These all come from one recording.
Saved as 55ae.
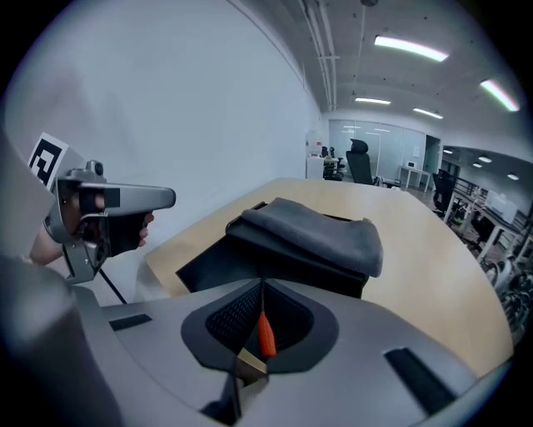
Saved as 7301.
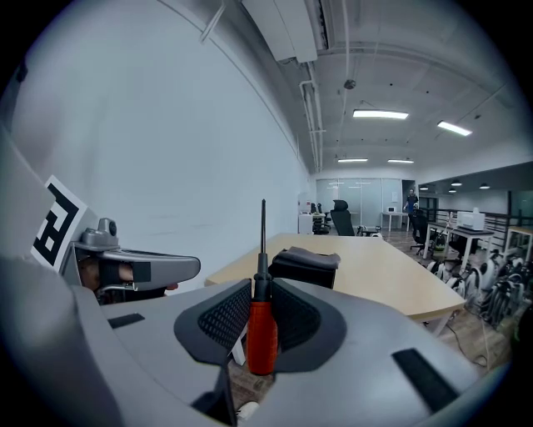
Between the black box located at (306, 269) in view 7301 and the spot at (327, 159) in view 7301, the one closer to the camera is the black box located at (306, 269) in view 7301.
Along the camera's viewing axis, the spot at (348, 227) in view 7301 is 1608 mm out.
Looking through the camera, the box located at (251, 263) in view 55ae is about 232 mm away.
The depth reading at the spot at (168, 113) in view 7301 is 332 mm.
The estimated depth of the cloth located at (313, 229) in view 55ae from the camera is 204 mm.
